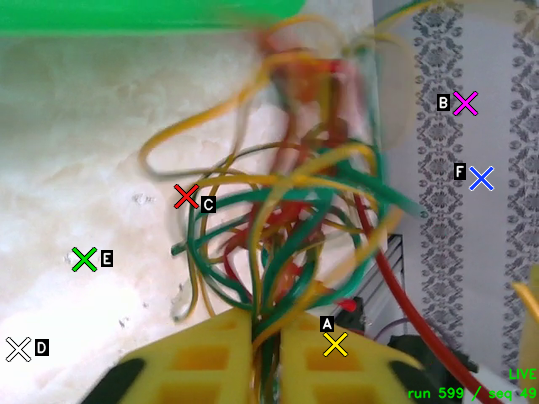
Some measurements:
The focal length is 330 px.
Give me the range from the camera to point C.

Around 0.240 m.

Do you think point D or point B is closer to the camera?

Point D, it seems.

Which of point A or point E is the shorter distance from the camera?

Point A is closest.

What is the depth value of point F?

About 0.538 m.

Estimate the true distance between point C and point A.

Straight line: 0.186 m.

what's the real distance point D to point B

Best guess: 0.617 m.

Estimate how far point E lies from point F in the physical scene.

Roughly 0.583 m in a straight line.

